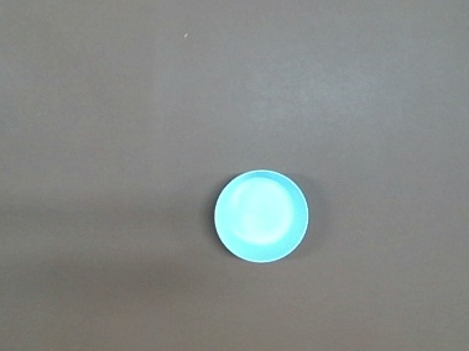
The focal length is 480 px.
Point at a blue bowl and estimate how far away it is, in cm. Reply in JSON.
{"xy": [260, 207], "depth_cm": 65.2}
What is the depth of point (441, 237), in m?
0.66
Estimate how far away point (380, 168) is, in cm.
65.1
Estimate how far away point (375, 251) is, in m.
0.67
